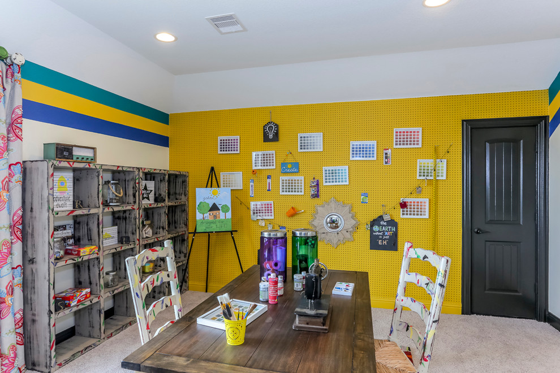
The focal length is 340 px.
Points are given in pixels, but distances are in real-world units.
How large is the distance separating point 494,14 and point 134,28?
304 cm

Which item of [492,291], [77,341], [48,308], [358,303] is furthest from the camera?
[492,291]

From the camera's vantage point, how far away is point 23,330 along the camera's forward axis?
2.63 metres

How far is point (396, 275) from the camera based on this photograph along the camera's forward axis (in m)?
3.97

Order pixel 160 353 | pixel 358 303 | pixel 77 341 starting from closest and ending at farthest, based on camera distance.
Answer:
pixel 160 353, pixel 358 303, pixel 77 341

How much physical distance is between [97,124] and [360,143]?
2.88 metres

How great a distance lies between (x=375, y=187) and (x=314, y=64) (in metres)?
1.60

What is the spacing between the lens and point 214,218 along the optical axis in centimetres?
414

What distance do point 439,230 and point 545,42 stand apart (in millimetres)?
2133

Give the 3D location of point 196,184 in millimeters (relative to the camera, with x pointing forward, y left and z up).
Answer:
(4590, 1149, 27)

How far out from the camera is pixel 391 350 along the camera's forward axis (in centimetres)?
196

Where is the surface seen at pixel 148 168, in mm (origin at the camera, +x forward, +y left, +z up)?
(3930, 1540, 215)

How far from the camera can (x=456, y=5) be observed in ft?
8.52

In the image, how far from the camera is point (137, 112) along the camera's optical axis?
13.1ft

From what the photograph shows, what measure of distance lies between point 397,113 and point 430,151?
0.57 m

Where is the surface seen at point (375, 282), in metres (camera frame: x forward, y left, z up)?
(4.04, -1.15, -1.16)

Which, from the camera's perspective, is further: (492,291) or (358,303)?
(492,291)

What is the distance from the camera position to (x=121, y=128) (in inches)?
147

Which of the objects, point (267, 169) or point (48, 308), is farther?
point (267, 169)

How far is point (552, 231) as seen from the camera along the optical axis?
3.53m

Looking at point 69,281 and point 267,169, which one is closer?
point 69,281

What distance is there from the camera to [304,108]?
166 inches

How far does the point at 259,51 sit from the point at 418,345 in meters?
2.97
